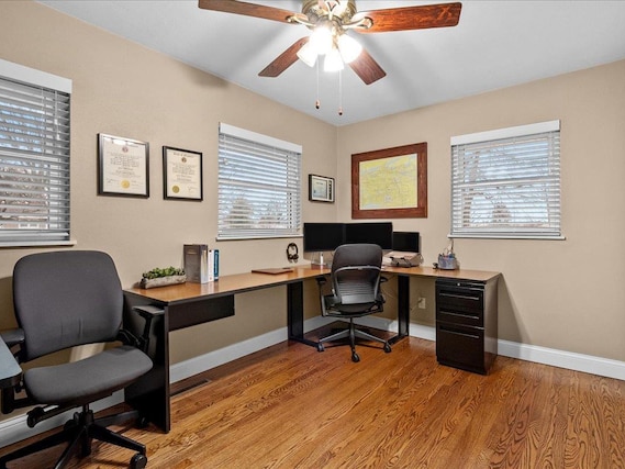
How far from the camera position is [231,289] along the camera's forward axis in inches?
92.7

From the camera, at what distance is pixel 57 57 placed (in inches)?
85.0

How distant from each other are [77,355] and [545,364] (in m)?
3.66

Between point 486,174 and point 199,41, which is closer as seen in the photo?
point 199,41

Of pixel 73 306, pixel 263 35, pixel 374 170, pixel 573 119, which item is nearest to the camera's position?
pixel 73 306

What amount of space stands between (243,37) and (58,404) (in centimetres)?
239

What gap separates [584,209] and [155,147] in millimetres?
3512

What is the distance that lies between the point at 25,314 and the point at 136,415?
0.83m

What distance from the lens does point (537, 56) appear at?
2.59 metres

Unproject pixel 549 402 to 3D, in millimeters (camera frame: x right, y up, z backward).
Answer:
(1640, -1160, -2294)

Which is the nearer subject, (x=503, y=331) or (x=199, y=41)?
(x=199, y=41)

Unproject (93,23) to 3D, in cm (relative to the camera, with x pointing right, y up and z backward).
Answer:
(-143, 138, -228)

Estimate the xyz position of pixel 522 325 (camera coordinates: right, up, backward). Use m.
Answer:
(1.94, -0.84, -3.08)

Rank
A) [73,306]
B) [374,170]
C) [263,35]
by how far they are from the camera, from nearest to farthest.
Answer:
[73,306]
[263,35]
[374,170]

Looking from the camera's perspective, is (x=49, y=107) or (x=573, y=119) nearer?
(x=49, y=107)

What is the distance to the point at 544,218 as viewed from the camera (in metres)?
2.98

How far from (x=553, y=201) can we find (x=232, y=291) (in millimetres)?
2819

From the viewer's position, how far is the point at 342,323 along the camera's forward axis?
4.21 m

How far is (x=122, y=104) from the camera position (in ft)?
8.01

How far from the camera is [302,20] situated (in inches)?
73.4

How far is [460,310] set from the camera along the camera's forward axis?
2861 millimetres

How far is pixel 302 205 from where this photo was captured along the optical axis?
12.8ft

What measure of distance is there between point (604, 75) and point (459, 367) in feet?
8.77
